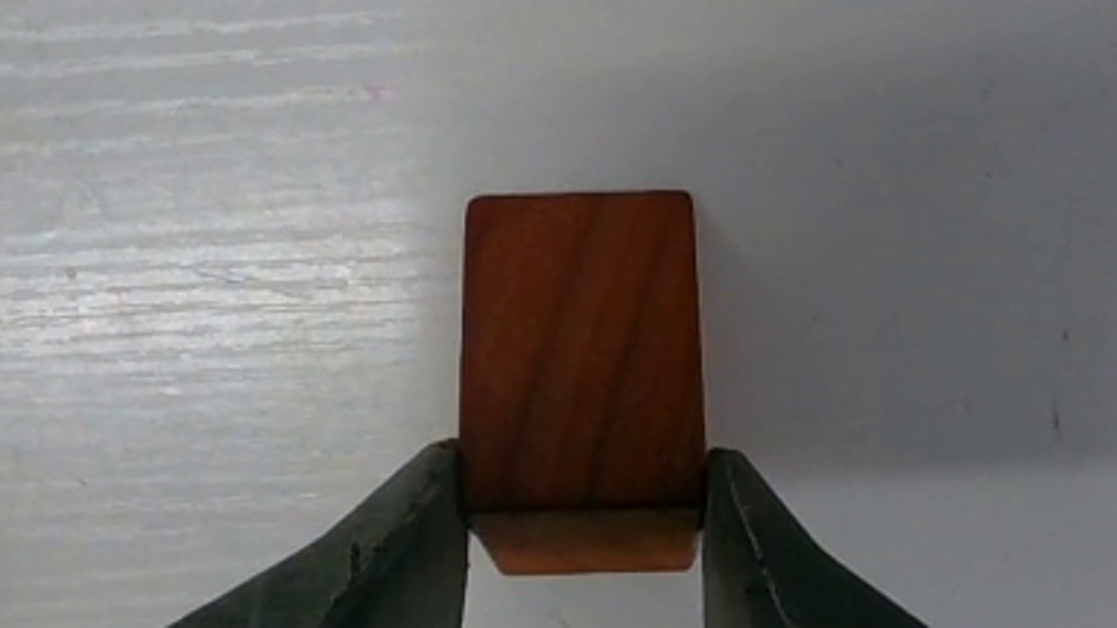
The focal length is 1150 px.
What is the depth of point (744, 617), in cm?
9.0
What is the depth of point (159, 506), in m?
0.169
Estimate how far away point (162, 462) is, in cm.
16.6
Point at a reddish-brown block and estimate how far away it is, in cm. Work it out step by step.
Position in the image: (580, 346)
Edges: (581, 194), (581, 571)
Span in the image = 571 - 194 = 377 px
Actual span ~ 5.0 cm
Distance from the camera = focal length * actual span / span in the image = 1150 * 5.0 / 377 = 15.3 cm
